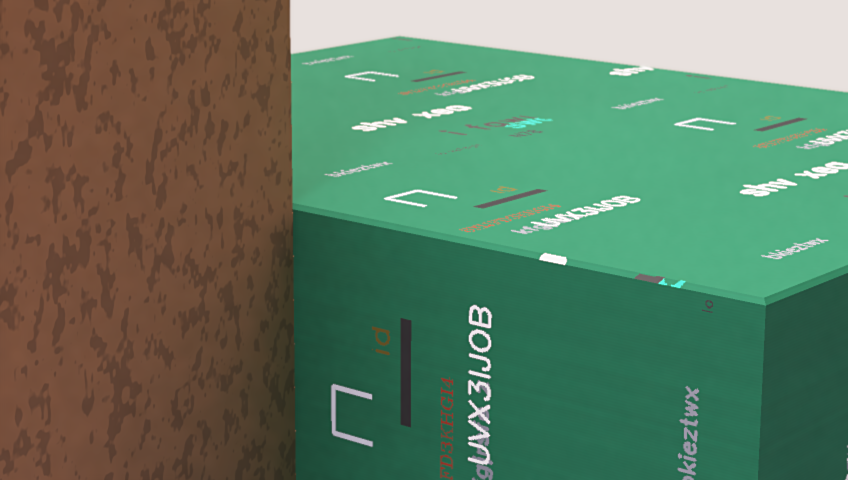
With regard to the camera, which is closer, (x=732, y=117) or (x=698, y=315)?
(x=698, y=315)

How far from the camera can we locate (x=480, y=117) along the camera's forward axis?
41.1 cm

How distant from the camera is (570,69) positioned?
470 mm

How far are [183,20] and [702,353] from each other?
0.285 ft

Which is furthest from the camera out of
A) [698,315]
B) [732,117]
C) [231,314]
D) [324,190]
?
[732,117]

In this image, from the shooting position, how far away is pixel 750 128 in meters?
0.401

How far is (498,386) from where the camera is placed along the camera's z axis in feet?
1.028

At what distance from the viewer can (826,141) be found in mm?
388

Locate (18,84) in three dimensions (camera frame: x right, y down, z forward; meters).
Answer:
(-0.049, -0.019, 0.247)

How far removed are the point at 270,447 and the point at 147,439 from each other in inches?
1.84

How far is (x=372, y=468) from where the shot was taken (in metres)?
0.334

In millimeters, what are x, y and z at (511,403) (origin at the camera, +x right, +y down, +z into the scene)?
(13, 25, 312)

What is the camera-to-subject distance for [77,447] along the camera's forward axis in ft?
0.884

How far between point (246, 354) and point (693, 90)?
0.517ft

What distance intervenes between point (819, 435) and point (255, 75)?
101mm

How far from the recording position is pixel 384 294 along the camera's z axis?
32.5 cm

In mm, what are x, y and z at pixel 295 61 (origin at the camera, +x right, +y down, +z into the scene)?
(-30, -42, 480)

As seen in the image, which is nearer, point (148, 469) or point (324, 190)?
point (148, 469)

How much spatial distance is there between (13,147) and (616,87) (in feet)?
0.723

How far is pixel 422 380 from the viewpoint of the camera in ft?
1.061

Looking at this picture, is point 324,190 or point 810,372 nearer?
point 810,372

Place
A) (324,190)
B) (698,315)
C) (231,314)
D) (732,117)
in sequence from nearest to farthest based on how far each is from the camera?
(698,315) < (231,314) < (324,190) < (732,117)
